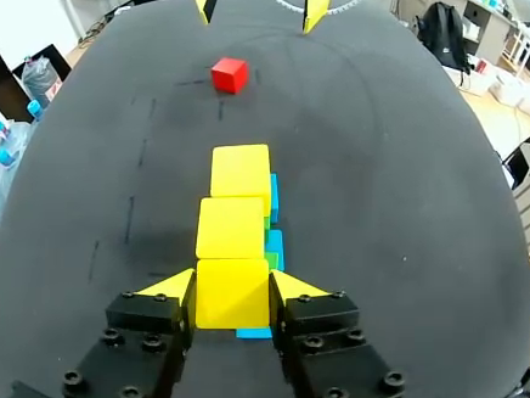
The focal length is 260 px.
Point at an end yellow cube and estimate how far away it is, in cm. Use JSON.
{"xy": [240, 167], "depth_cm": 13.2}
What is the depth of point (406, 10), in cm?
128.6
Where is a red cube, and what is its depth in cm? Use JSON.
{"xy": [229, 73], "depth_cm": 27.1}
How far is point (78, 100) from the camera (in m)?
0.335
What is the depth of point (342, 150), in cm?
23.8
